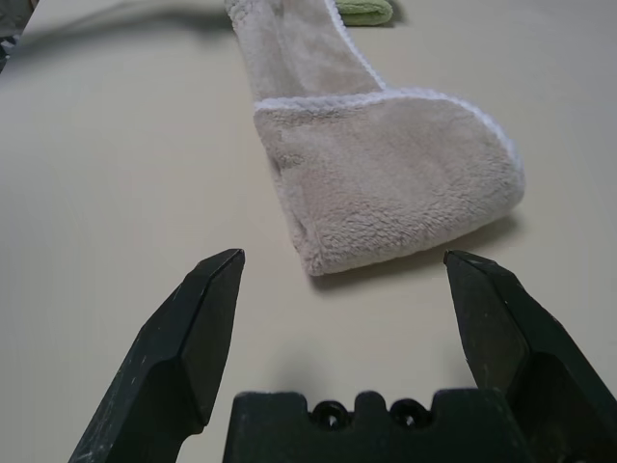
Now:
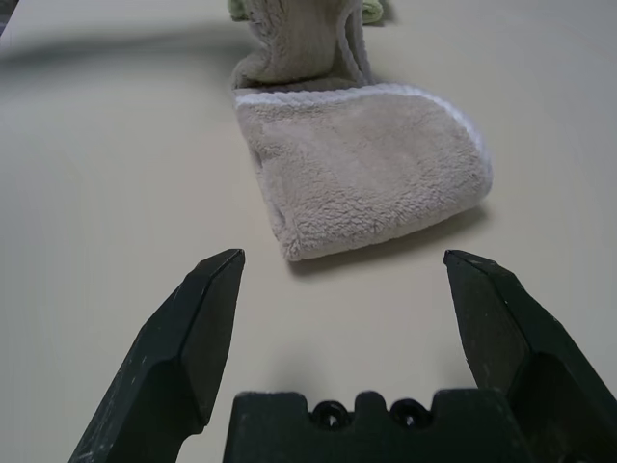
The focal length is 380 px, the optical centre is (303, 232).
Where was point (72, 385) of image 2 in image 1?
[48, 258]
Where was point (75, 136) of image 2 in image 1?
[64, 93]
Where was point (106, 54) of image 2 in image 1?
[96, 32]
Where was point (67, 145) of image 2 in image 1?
[57, 100]
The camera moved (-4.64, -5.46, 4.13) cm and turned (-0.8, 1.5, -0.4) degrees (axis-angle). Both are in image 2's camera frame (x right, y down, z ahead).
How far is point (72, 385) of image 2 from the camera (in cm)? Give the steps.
In image 1: (48, 258)
Lens distortion: small
Corrected for the turn = (48, 258) rotated by (0.8, -1.5, 0.4) degrees = (33, 251)
Parallax in y = 251 - 385 = -134 px
Pixels from centre = 251 - 232 = 19 px
Depth = (focal length · move down - pixels from centre · move ahead) / parallax = (380 · (-5.46) - 19 · 4.13) / (-134) = (-2074.8 - 78.47) / (-134) = -2153.27 / (-134) = 16.1 cm
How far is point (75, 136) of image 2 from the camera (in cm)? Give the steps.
In image 1: (64, 93)
Lens distortion: small
Corrected for the turn = (64, 93) rotated by (0.8, -1.5, 0.4) degrees = (50, 83)
Parallax in y = 83 - 136 = -53 px
Pixels from centre = 83 - 232 = -149 px
Depth = (focal length · move down - pixels from centre · move ahead) / parallax = (380 · (-5.46) - (-149) · 4.13) / (-53) = (-2074.8 - (-615.37)) / (-53) = -1459.43 / (-53) = 27.5 cm
